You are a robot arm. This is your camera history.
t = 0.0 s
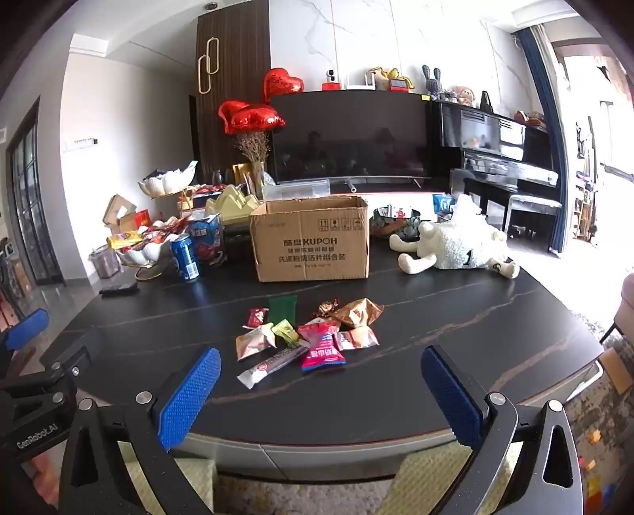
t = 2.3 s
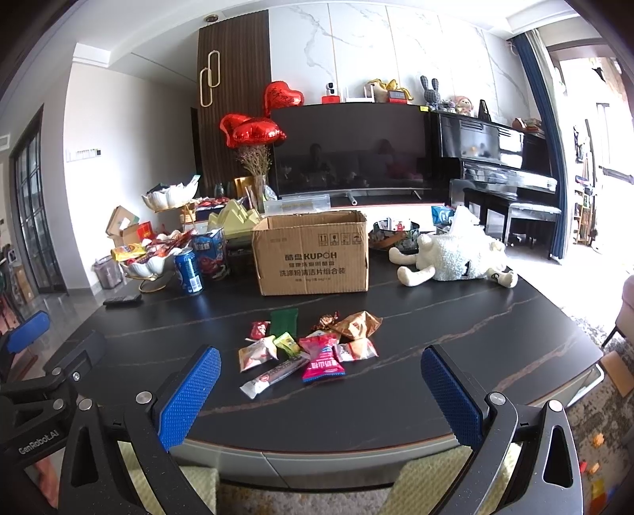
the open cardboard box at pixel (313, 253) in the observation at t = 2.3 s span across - 23 cm.
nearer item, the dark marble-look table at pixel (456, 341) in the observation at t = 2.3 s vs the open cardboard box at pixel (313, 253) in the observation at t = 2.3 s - The dark marble-look table.
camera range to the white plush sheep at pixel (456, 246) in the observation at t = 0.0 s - 49 cm.
